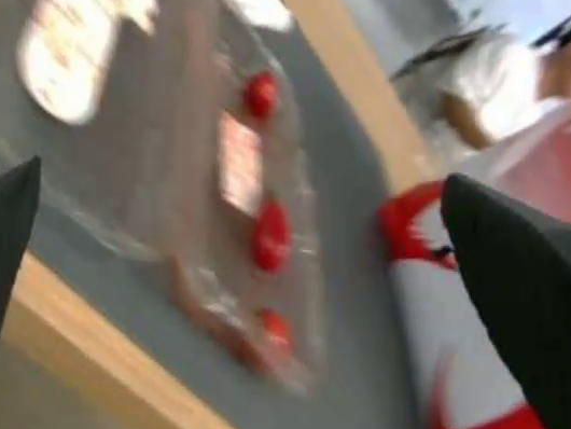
Q: Relative to the point at (121, 105), how far back does the point at (203, 154) sit?
(1) 8 inches
(2) 4 inches
(3) 1 inch
(4) 2 inches
A: (4)
Q: Could you estimate how far the point at (506, 50) is from the camera?
(1) 43 inches
(2) 89 inches
(3) 21 inches
A: (2)
Q: So is the point at (93, 364) further from the camera than 3 inches, would you say?
(1) Yes
(2) No
A: (1)
Q: Could you estimate how far the point at (212, 65) is from the camera?
(1) 8 inches
(2) 4 inches
(3) 14 inches
(4) 25 inches
A: (3)
Q: please estimate depth for the point at (137, 129)
(1) 5 inches
(2) 10 inches
A: (2)
